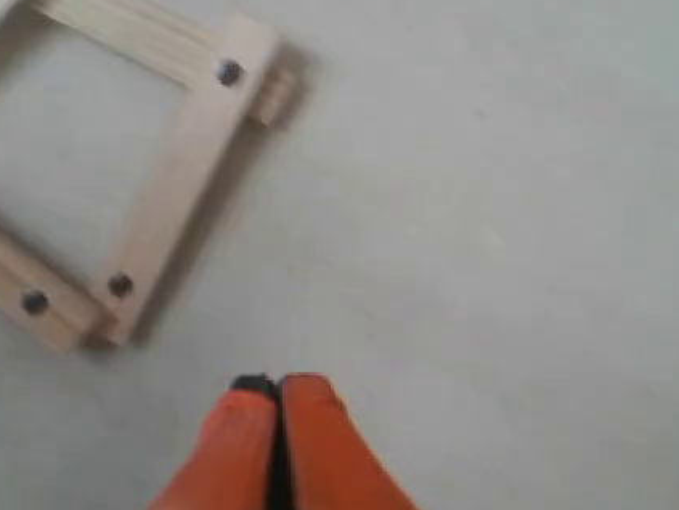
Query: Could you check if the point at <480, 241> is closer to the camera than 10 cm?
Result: Nope
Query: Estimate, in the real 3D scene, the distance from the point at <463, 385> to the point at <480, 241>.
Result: About 4.8 cm
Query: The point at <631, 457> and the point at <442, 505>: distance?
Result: About 6.4 cm
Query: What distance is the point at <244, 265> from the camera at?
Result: About 26.1 cm
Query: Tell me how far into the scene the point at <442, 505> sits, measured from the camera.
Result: About 27.1 cm
